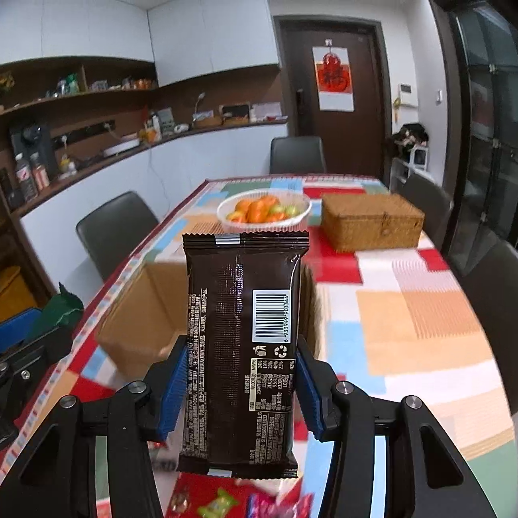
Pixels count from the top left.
[INFO] measured depth of the brown packet at column 243, row 346: 100 mm
[INFO] required jaw opening for the brown packet at column 243, row 346: 46 mm
